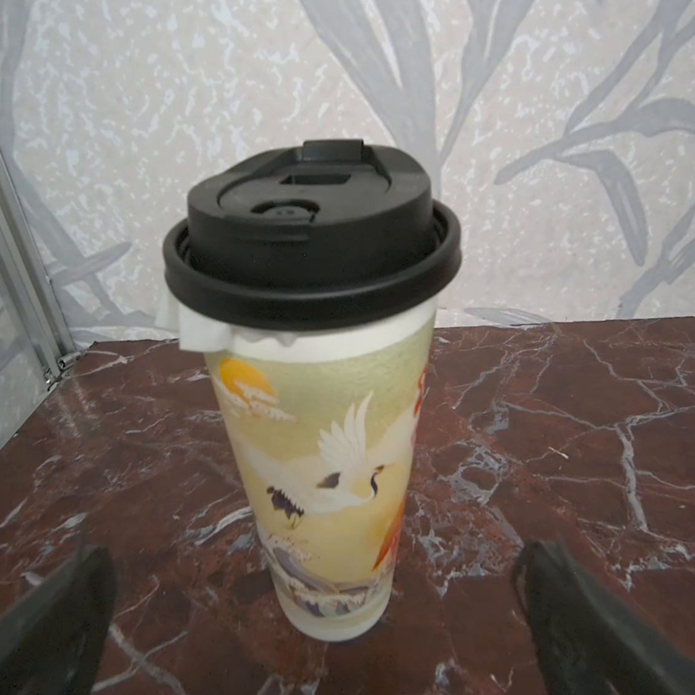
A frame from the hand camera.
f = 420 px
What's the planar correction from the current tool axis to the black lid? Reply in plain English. Pointing the fingers straight at the black lid calls for a shift of 0.0 centimetres left and 6.1 centimetres up.
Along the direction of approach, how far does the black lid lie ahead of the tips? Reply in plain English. Looking down the gripper's axis, the fingertips are behind the black lid by 3.4 centimetres.
